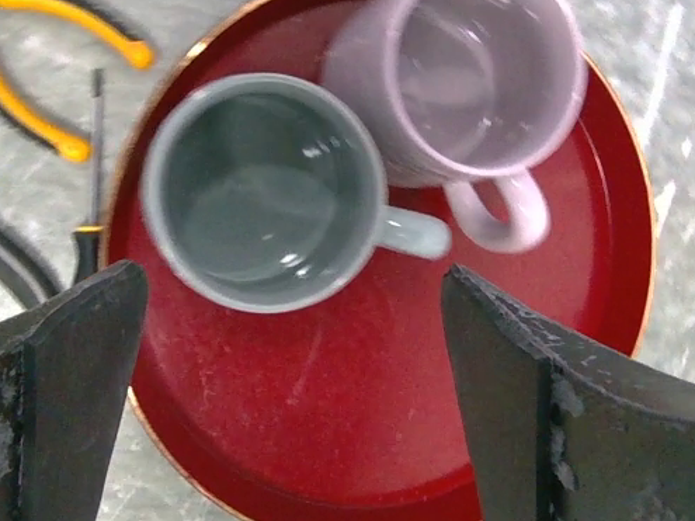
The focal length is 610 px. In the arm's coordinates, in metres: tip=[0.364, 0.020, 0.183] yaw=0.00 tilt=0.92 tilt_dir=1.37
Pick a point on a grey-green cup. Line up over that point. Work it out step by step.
Grey-green cup: pixel (270, 218)
Where the gripper would land: (220, 237)
Gap right in the picture ≈ 0.025 m
Gap up in the picture ≈ 0.010 m
Picture right, in the arm's axes = (cos(yaw), sin(yaw)) = (cos(0.00), sin(0.00)) = (1.000, 0.000)
Picture up, in the arm's axes = (-sin(yaw), cos(yaw)) = (0.000, 1.000)
Move = gap right × picture right + gap up × picture up = 0.025 × (1.000, 0.000) + 0.010 × (0.000, 1.000) = (0.025, 0.010) m
Target = tip + move = (0.364, 0.020) + (0.025, 0.010) = (0.389, 0.030) m
Distance to move = √(0.025² + 0.010²) = 0.027 m
Lined up to begin with (within 0.02 m)? 0.027 ≥ 0.02, so no
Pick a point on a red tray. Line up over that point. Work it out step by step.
Red tray: pixel (298, 405)
Where the gripper would land: (220, 237)
Gap right in the picture ≈ 0.044 m
Gap up in the picture ≈ -0.091 m
Picture right, in the arm's axes = (cos(yaw), sin(yaw)) = (cos(0.00), sin(0.00)) = (1.000, 0.000)
Picture up, in the arm's axes = (-sin(yaw), cos(yaw)) = (0.000, 1.000)
Move = gap right × picture right + gap up × picture up = 0.044 × (1.000, 0.000) + (-0.091) × (0.000, 1.000) = (0.044, -0.091) m
Target = tip + move = (0.364, 0.020) + (0.044, -0.091) = (0.408, -0.071) m
Distance to move = √(0.044² + (-0.091)²) = 0.101 m
Lined up to begin with (within 0.02 m)? 0.101 ≥ 0.02, so no
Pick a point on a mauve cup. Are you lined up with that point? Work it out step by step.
Mauve cup: pixel (455, 63)
Where the gripper would land: (220, 237)
Gap right in the picture ≈ 0.124 m
Gap up in the picture ≈ 0.094 m
Picture right, in the arm's axes = (cos(yaw), sin(yaw)) = (cos(0.00), sin(0.00)) = (1.000, 0.000)
Picture up, in the arm's axes = (-sin(yaw), cos(yaw)) = (0.000, 1.000)
Move = gap right × picture right + gap up × picture up = 0.124 × (1.000, 0.000) + 0.094 × (0.000, 1.000) = (0.124, 0.094) m
Target = tip + move = (0.364, 0.020) + (0.124, 0.094) = (0.488, 0.114) m
Distance to move = √(0.124² + 0.094²) = 0.156 m
Lined up (within 0.02 m)? 0.156 ≥ 0.02, so no
